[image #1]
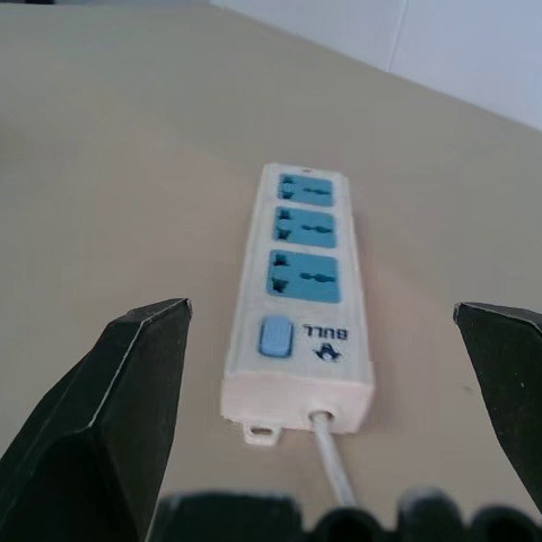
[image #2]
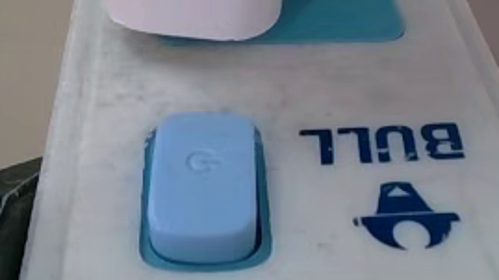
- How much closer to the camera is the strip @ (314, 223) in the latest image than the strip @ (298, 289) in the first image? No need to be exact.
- 13 centimetres.
